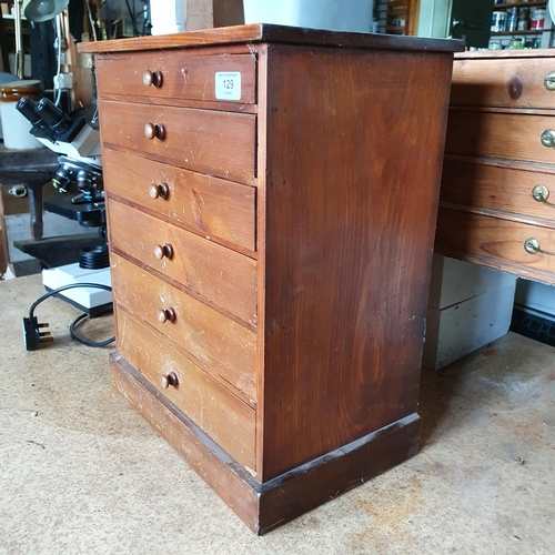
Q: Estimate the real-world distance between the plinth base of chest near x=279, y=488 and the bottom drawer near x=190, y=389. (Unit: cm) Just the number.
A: 17.1
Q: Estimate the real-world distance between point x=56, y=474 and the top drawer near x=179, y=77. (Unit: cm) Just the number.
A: 48.8
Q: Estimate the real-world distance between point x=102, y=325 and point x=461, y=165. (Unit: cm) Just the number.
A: 67.1
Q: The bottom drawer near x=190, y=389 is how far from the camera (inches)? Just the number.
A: 42.4
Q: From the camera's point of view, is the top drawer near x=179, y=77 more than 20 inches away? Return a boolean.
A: true
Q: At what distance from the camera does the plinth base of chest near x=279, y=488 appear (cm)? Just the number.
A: 98.4
